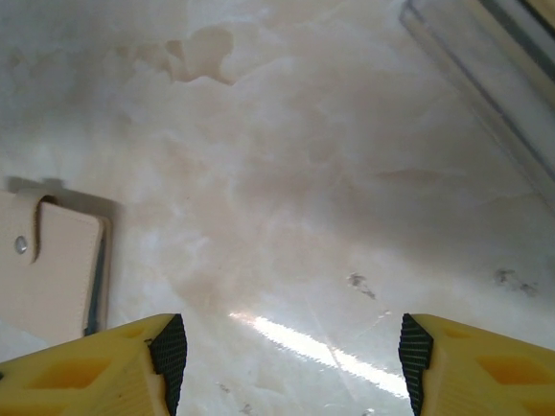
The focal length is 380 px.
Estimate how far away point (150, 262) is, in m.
0.194
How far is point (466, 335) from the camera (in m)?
0.076
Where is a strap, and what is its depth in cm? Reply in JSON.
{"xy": [28, 199], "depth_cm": 21.4}
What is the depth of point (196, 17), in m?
0.182
